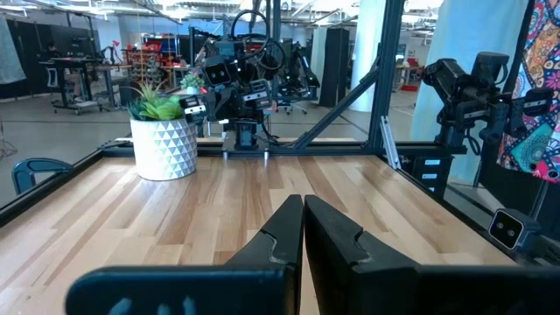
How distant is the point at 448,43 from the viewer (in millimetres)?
2552

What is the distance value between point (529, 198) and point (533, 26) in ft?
4.028

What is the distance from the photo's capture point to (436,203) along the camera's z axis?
535 millimetres

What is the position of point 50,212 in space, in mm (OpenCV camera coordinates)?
(-383, 87, 464)

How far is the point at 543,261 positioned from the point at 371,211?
0.756 ft

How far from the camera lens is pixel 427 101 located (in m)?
3.082

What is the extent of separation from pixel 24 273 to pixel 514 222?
2.062 feet

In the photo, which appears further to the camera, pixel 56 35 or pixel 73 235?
pixel 56 35

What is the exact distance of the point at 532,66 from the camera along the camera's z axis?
2001 mm

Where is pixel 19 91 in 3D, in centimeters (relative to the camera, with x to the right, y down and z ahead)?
(-445.1, -116.2, 476.6)

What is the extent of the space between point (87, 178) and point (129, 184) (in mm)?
106

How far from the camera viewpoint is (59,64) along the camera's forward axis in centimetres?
467.6

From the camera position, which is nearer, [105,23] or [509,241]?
[509,241]

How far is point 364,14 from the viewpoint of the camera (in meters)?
4.577

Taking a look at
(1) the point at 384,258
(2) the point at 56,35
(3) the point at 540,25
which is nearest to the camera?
(1) the point at 384,258

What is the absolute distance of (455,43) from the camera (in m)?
2.513

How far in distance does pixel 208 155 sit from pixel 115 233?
364 millimetres

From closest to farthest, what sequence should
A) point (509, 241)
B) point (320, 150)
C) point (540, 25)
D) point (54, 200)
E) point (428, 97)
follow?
point (509, 241), point (54, 200), point (320, 150), point (540, 25), point (428, 97)

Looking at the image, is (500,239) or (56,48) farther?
(56,48)

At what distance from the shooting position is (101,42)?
15.769ft

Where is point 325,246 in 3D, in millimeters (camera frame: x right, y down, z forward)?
(12, 23, 76)

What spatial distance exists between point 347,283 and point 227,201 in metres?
0.476

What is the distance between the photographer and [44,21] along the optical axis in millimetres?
4647
